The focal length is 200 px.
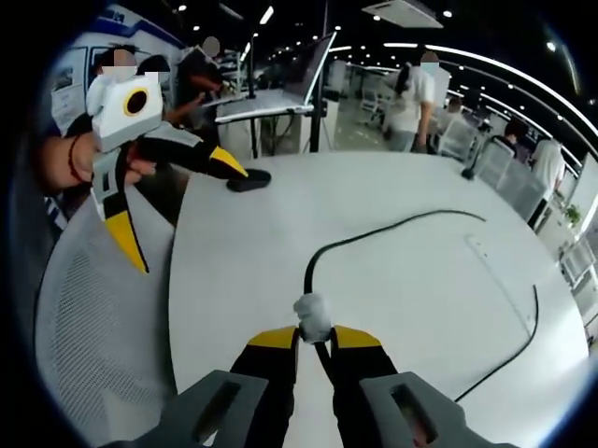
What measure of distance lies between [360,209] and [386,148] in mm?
3180

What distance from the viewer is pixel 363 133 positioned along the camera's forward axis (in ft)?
11.530

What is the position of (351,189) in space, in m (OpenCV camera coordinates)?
(0.102, -0.101, 0.446)

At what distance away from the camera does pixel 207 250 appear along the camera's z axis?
0.948ft

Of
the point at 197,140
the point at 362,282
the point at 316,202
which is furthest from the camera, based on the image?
the point at 316,202

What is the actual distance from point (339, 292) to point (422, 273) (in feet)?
0.490

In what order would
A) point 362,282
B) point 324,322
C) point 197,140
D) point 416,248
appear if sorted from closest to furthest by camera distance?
point 324,322 < point 197,140 < point 362,282 < point 416,248

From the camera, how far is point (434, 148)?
2.270 meters

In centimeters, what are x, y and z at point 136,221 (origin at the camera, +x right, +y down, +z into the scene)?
(-27.3, -1.7, 22.9)

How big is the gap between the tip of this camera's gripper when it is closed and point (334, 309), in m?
0.122

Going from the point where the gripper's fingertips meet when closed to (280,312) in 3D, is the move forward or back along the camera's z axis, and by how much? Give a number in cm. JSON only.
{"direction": "forward", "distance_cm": 10.5}

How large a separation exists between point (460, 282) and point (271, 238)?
34.3 cm

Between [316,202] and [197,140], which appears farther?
[316,202]

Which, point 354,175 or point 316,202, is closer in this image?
point 316,202

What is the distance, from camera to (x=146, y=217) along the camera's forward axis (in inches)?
9.98

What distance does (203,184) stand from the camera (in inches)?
16.88

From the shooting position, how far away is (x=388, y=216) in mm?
383

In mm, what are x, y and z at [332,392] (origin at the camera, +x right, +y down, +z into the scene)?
(26, 172, 161)

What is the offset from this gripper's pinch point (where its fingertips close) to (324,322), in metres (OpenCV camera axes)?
(0.006, -0.009, -0.018)

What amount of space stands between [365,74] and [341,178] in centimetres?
527.6

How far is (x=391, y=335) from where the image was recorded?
211 mm

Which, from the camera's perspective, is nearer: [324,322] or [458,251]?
[324,322]

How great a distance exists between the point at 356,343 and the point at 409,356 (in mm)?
179

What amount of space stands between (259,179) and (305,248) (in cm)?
20.3

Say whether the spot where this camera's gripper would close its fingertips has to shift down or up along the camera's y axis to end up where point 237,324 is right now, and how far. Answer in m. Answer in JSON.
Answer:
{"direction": "down", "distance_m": 0.050}

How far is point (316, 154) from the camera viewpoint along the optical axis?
1.902 ft

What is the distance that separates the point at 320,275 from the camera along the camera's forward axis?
0.273m
